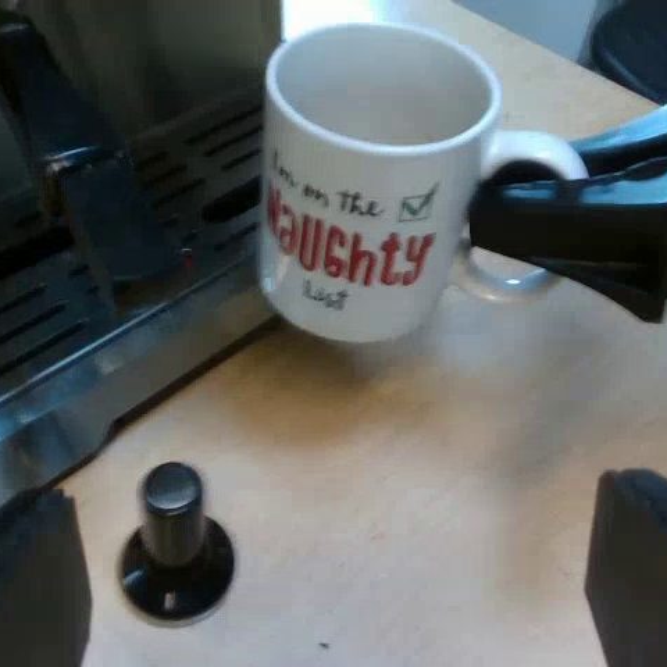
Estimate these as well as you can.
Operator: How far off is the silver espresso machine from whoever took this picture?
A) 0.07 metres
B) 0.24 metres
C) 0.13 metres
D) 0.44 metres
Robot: B) 0.24 metres
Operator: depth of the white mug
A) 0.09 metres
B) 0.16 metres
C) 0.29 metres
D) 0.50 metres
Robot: C) 0.29 metres
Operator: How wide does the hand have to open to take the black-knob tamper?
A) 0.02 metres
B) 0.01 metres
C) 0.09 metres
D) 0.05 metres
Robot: D) 0.05 metres
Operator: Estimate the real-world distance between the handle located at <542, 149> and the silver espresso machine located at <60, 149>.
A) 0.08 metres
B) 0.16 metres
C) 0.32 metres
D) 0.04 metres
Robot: B) 0.16 metres
